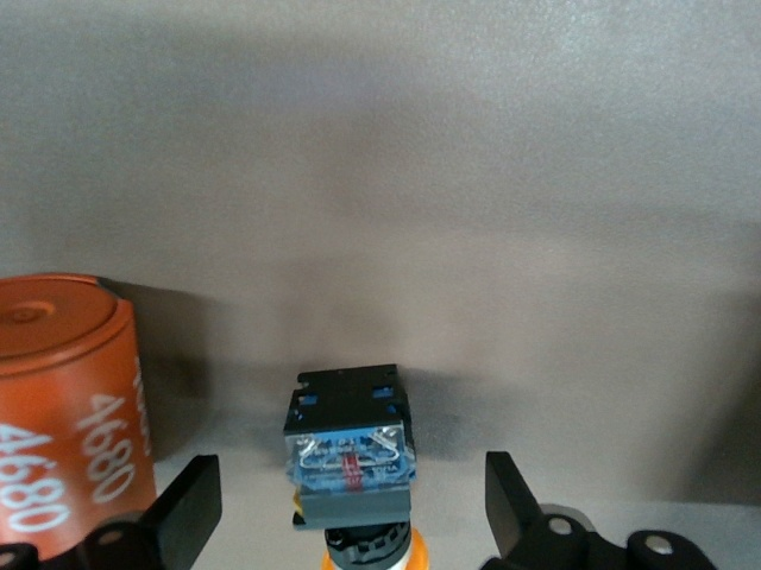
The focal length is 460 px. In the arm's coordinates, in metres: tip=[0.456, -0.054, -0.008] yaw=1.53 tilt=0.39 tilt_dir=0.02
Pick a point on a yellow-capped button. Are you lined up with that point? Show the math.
Yellow-capped button: pixel (352, 457)
Going straight down, the gripper lands at: (355, 464)
Offset right in the picture ~ 0.002 m
Offset up in the picture ~ 0.030 m
Picture right, in the arm's axes = (cos(yaw), sin(yaw)) = (cos(1.53), sin(1.53)) = (0.041, 0.999)
Picture up, in the arm's axes = (-sin(yaw), cos(yaw)) = (-0.999, 0.041)
Move = offset right * picture right + offset up * picture up = 0.002 * (0.041, 0.999) + 0.030 * (-0.999, 0.041) = (-0.030, 0.003) m
Goal = tip + move = (0.456, -0.054) + (-0.030, 0.003) = (0.426, -0.051) m
Length of the move = sqrt((-0.030)**2 + 0.003**2) = 0.030 m
Lined up (within 0.02 m)? 0.030 >= 0.02, so no
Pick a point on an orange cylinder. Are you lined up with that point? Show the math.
Orange cylinder: pixel (65, 405)
Going straight down, the gripper lands at: (355, 464)
Offset right in the picture ~ -0.063 m
Offset up in the picture ~ 0.061 m
Picture right, in the arm's axes = (cos(yaw), sin(yaw)) = (cos(1.53), sin(1.53)) = (0.041, 0.999)
Picture up, in the arm's axes = (-sin(yaw), cos(yaw)) = (-0.999, 0.041)
Move = offset right * picture right + offset up * picture up = -0.063 * (0.041, 0.999) + 0.061 * (-0.999, 0.041) = (-0.064, -0.060) m
Goal = tip + move = (0.456, -0.054) + (-0.064, -0.060) = (0.392, -0.114) m
Length of the move = sqrt((-0.064)**2 + (-0.060)**2) = 0.088 m
Lined up (within 0.02 m)? 0.088 >= 0.02, so no
